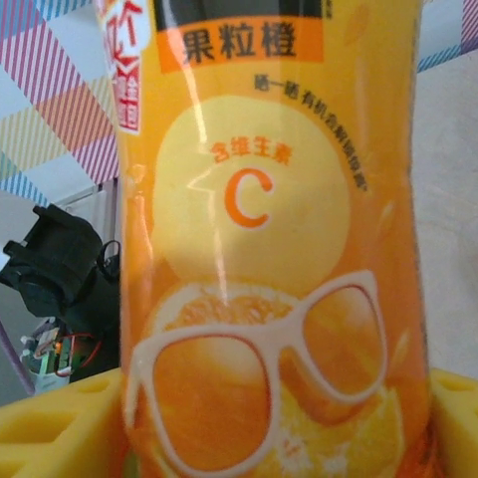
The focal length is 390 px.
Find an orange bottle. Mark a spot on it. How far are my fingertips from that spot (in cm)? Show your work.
Where the fingertips would meet: at (275, 388), depth ≈ 9.3 cm
Orange bottle: at (275, 349), depth ≈ 5.9 cm
Forward = object depth − fingertip depth = 5.9 − 9.3 = -3.4 cm
Right of the fingertips ≈ -0.1 cm
Down from the fingertips ≈ -1.9 cm
Total distance = √(forward² + right² + down²) = √((-3.4)² + (-0.1)² + (-1.9)²) = 3.9 cm
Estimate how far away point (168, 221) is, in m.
0.061
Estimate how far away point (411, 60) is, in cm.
6.7
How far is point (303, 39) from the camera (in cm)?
5.6
